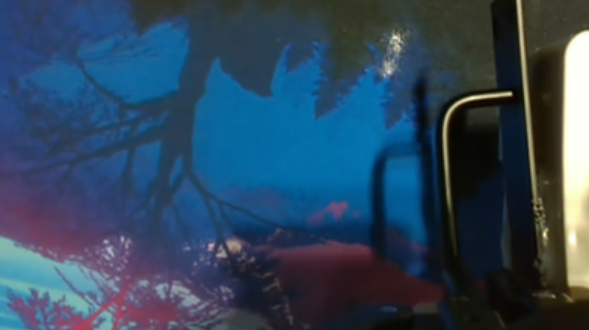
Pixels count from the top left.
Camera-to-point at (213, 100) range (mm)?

376

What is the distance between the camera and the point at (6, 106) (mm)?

381

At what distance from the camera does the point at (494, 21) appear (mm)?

235

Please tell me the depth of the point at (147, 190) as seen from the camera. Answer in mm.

381

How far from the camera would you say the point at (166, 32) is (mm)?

376

